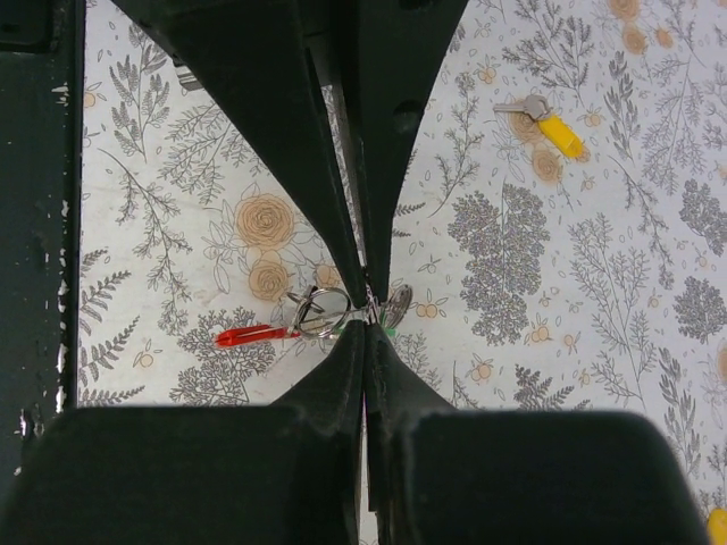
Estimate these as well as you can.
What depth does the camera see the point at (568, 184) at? 37.4 cm
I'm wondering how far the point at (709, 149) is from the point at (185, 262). 48.2 cm
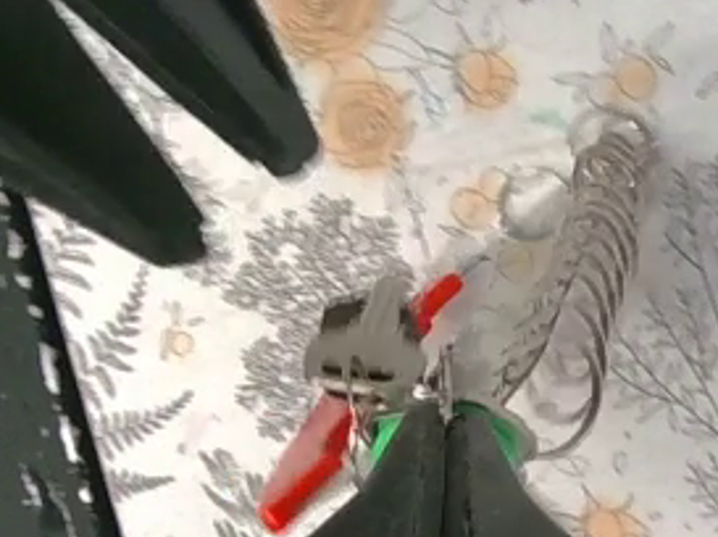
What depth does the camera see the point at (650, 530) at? 28.9 cm
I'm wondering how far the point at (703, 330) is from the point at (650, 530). 6.0 cm
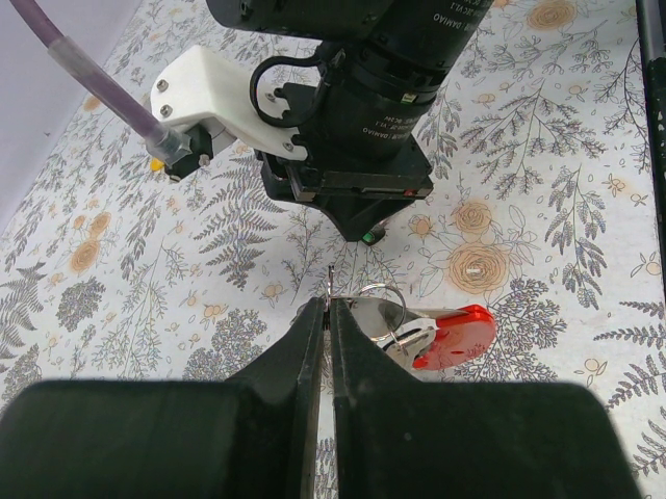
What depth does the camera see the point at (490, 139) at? 32.7 cm
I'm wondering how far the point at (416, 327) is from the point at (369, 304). 2.2 cm
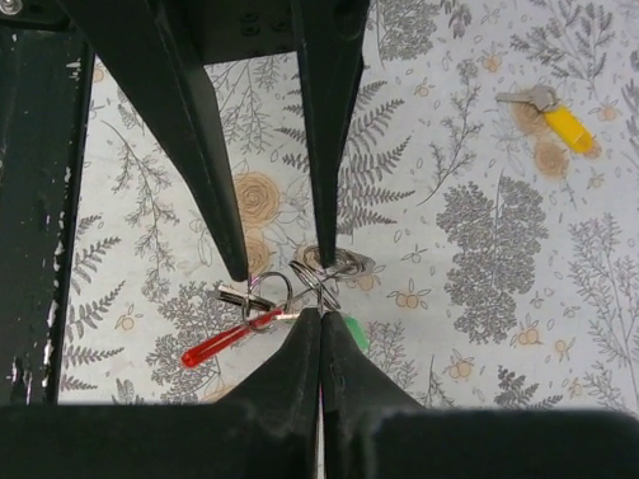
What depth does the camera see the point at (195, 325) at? 32.4 cm
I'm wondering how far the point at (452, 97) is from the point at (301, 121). 12.2 cm
